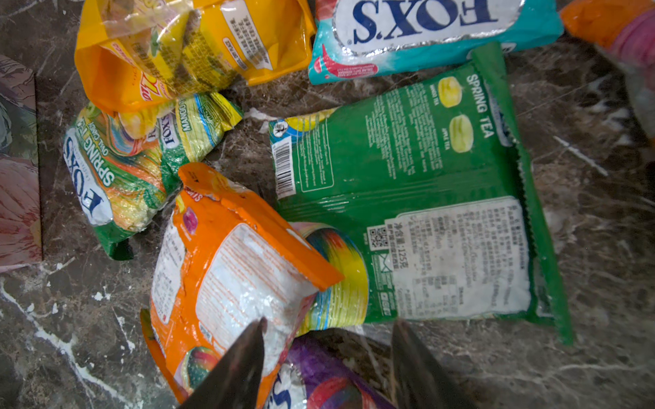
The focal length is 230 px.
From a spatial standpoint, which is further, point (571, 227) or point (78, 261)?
point (78, 261)

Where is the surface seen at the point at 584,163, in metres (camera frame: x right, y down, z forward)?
(0.138, -0.020, 0.123)

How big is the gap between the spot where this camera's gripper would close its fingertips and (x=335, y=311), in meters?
0.038

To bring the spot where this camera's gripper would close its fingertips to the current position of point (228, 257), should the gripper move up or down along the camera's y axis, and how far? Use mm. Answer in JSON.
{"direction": "up", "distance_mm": 23}

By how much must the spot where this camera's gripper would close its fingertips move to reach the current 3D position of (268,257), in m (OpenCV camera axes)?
(-0.029, -0.024, 0.022)

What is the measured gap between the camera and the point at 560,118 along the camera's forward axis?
127 mm

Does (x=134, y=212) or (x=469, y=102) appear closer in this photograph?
(x=469, y=102)

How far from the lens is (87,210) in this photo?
0.604 feet

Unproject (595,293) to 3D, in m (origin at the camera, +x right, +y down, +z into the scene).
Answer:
(0.139, 0.044, 0.118)

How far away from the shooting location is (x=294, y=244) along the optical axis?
116 mm

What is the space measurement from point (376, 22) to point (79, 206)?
0.311m

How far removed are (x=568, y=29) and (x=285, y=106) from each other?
6.53 inches

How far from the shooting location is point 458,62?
13.6 centimetres

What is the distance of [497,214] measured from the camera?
10.9 cm

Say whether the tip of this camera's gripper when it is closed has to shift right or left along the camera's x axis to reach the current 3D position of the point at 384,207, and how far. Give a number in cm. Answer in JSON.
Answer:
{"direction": "right", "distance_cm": 3.1}

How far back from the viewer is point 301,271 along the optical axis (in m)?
0.110

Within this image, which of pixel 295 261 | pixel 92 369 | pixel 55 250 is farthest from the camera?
pixel 55 250

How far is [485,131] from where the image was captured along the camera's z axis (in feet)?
0.374

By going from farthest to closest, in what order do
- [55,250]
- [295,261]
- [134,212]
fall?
[55,250] → [134,212] → [295,261]

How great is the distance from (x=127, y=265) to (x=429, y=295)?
25.0 cm

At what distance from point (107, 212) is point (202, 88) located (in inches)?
4.65

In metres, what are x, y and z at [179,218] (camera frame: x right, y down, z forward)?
(-0.094, 0.010, 0.145)

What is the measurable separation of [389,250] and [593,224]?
0.109 m

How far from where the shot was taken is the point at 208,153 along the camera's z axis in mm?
191

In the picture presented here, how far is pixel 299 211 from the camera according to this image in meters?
0.136

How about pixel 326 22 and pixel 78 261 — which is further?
pixel 78 261

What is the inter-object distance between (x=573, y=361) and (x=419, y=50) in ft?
0.578
